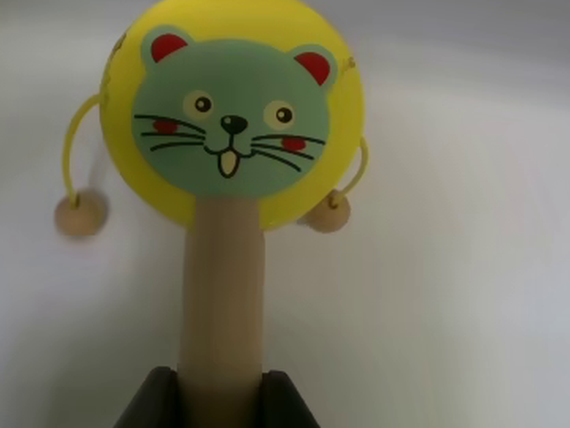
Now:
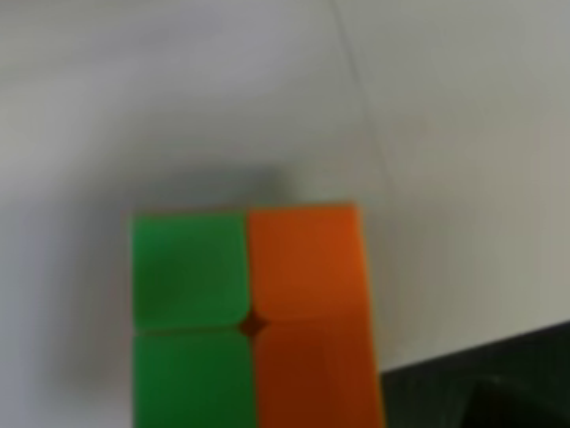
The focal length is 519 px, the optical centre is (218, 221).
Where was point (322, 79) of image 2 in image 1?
out of view
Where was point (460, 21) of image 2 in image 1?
out of view
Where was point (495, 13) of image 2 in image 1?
out of view
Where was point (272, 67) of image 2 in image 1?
out of view
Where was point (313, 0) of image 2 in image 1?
out of view
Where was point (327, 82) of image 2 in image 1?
out of view
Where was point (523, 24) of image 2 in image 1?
out of view
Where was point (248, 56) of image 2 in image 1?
out of view
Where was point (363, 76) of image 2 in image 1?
out of view
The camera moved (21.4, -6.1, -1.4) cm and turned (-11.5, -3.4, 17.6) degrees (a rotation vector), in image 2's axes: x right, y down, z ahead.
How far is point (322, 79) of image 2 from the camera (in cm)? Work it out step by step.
Same point in image 1: out of view, so can't triangulate
Depth by eye ≈ 17.8 cm
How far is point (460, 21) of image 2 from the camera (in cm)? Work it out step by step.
Same point in image 1: out of view, so can't triangulate
Depth by eye ≈ 18.5 cm
